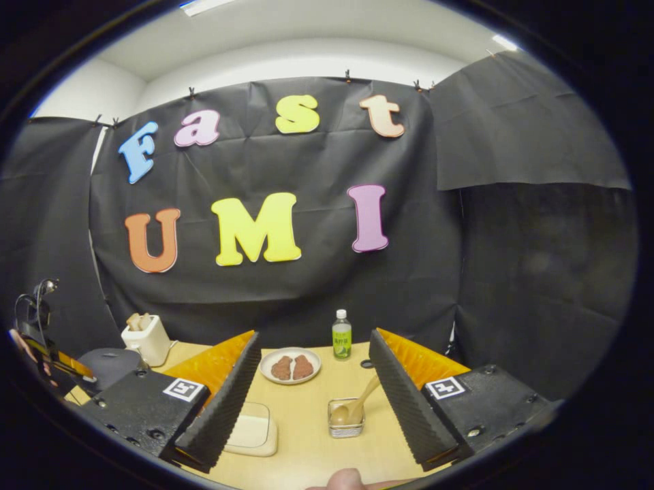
<question>Pixel column 319, row 401 and pixel column 236, row 109: which of them is farther from the lens? Return JSON.</question>
<answer>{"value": "pixel column 236, row 109"}</answer>
<question>Does pixel column 481, row 160 appear closer to the camera than pixel column 254, row 120 in this picture? Return JSON.</question>
<answer>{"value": true}</answer>
<question>Depth estimate for pixel column 274, row 273, please. (in cm) Return JSON.</question>
<answer>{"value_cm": 86.8}</answer>
<question>Distance of pixel column 433, row 199 from the lens? (in cm) Return JSON.</question>
<answer>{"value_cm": 92.3}</answer>
<question>Estimate the true distance between pixel column 237, row 248 and pixel column 319, row 401. (in cm) Return JSON.</question>
<answer>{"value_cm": 70.5}</answer>
<question>Tell me the distance from the viewpoint to pixel column 237, row 248. (in cm) Return JSON.</question>
<answer>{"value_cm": 84.6}</answer>
